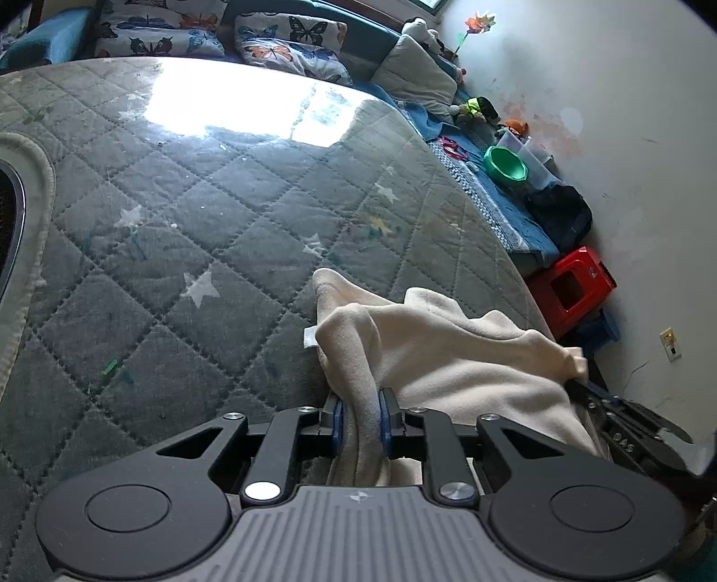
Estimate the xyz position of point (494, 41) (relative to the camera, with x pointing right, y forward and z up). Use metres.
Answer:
(1.008, 1.722, 2.048)

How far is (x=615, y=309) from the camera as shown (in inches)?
60.60

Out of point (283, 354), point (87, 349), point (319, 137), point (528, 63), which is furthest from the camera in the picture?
point (528, 63)

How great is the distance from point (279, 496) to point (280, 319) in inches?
5.53

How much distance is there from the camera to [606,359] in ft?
5.284

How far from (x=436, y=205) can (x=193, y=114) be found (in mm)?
287

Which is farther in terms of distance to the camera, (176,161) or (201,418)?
(176,161)

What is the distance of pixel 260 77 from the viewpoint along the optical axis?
0.358m

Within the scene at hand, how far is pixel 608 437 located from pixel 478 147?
80.15 inches

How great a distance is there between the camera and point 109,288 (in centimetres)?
14.5

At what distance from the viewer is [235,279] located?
0.191m

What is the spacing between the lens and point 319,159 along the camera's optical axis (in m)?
0.305

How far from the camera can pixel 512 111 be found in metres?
1.823

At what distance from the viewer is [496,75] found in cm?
182.1

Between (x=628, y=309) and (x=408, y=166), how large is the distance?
1842 mm

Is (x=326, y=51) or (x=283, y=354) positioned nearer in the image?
(x=283, y=354)

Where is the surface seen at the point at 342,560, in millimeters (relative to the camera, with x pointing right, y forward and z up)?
(-3, 45, -41)

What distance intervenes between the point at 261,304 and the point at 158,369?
73 millimetres

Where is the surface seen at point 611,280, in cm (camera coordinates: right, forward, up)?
(134.8, 141.5, 18.6)

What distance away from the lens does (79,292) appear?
13.4 centimetres

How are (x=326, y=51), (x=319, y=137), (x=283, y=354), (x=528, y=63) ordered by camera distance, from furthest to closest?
(x=528, y=63)
(x=326, y=51)
(x=319, y=137)
(x=283, y=354)

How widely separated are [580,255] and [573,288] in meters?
0.182

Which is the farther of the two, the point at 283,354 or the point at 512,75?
the point at 512,75
